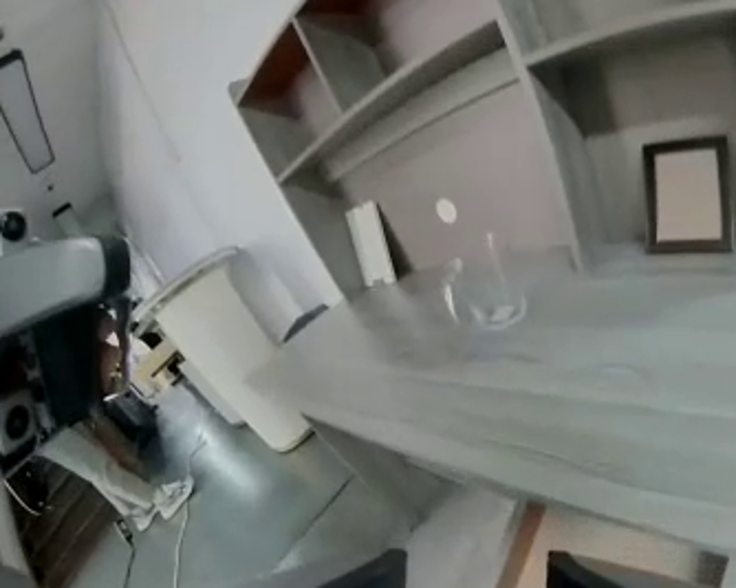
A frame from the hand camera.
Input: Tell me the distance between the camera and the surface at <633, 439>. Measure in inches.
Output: About 5.9 in.
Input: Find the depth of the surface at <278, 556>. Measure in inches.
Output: That's 32.5 in.
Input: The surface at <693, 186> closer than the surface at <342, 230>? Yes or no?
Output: Yes
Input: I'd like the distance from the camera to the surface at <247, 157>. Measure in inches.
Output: It's 46.1 in away.
